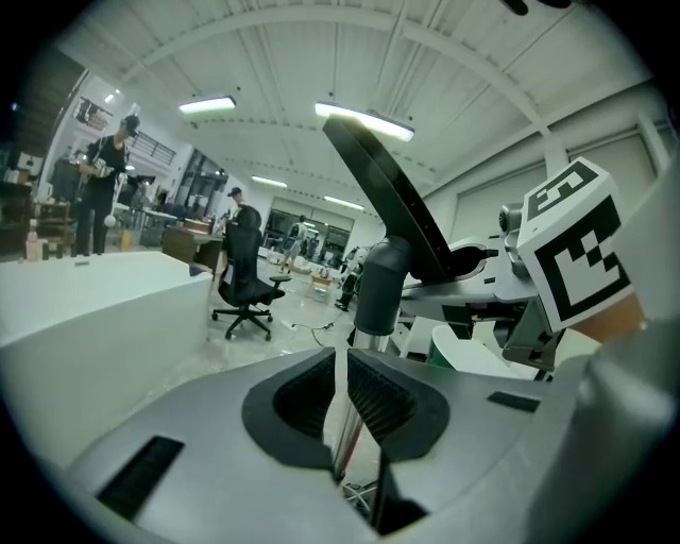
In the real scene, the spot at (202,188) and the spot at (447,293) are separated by 6.2 metres, point to point.
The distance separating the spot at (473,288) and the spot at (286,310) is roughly 2.3 metres.
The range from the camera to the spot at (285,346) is 1.4 metres.
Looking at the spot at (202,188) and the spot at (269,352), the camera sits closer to the spot at (269,352).
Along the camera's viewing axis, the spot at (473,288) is 0.1 metres out.
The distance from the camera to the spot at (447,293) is 0.1 metres.
